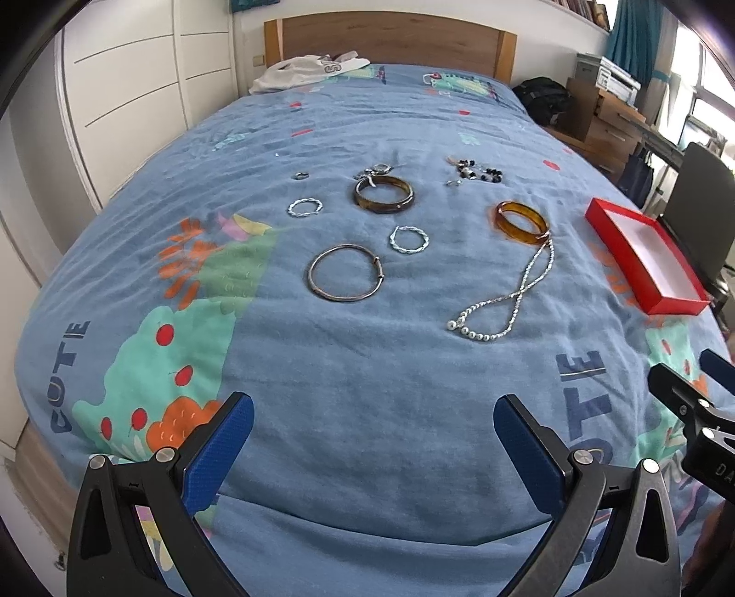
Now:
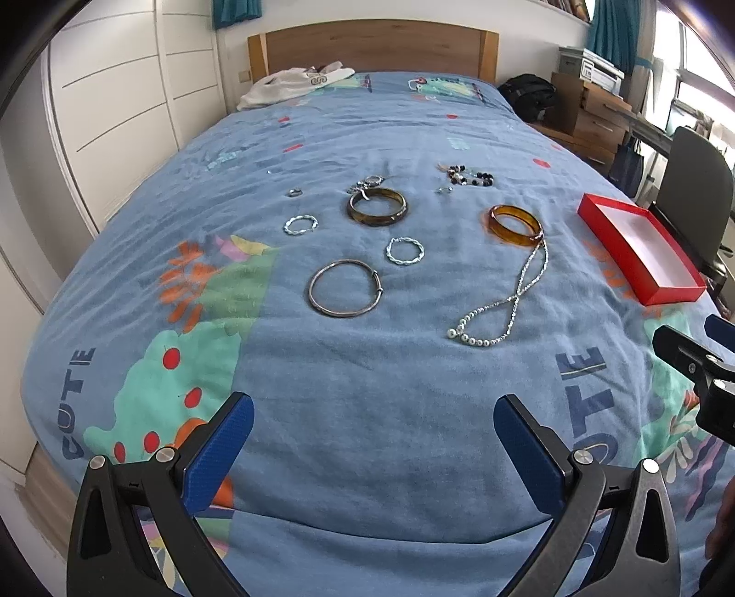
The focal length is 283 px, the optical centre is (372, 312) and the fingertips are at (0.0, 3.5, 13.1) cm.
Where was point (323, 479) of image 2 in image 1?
[311, 467]
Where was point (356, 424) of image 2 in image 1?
[349, 412]
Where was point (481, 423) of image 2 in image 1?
[477, 419]
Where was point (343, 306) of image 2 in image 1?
[343, 290]
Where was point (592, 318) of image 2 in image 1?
[594, 322]
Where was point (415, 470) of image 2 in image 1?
[407, 463]
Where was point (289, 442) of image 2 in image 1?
[278, 427]
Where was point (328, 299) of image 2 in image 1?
[328, 283]
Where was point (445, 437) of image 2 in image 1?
[439, 432]
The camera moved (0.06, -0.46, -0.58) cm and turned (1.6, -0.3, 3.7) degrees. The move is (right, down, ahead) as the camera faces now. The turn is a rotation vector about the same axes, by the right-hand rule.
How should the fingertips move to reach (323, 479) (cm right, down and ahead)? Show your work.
In image 1: (311, 467)
Lens distortion: too large to triangulate
Estimated depth ≈ 16.0 cm
Right of the camera ≈ -3.2 cm
Down from the camera ≈ 10.9 cm
From the fingertips = (right, down, depth) - fingertips = (-3.2, 10.9, 16.0) - (0.0, 3.5, 13.1) = (-3.2, 7.4, 2.9) cm
Would the fingertips close on that exact spot? no
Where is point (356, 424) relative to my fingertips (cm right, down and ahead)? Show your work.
In image 1: (349, 412)
Lens distortion: small
With the camera's turn undone = (349, 412) rotated by (-1.6, 0.3, -3.7) degrees = (357, 422)
Disparity in y = 422 - 424 = -2 px, too small to triangulate
Estimated depth ≈ 18.0 cm
Right of the camera ≈ -1.1 cm
Down from the camera ≈ 7.5 cm
From the fingertips = (right, down, depth) - fingertips = (-1.1, 7.5, 18.0) - (0.0, 3.5, 13.1) = (-1.1, 4.0, 4.9) cm
Would the fingertips close on that exact spot? no
